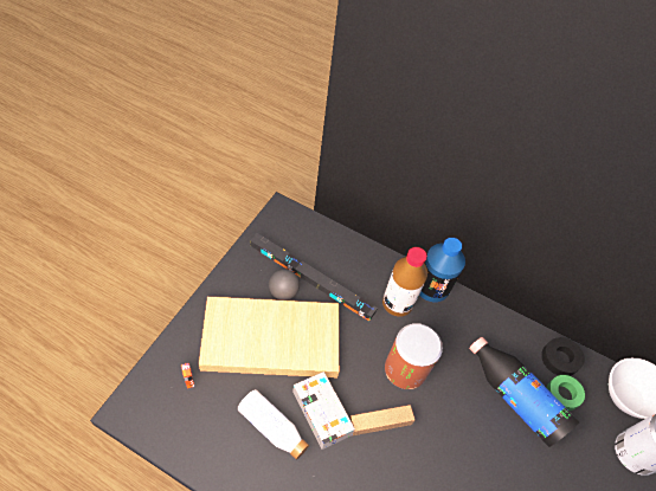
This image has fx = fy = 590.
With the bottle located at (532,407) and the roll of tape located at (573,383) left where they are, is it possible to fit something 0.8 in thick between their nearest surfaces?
No
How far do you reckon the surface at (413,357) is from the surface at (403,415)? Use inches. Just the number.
4.2
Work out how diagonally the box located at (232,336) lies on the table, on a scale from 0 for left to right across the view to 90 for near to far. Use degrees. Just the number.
0
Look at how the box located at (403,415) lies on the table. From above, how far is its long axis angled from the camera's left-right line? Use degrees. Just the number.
13
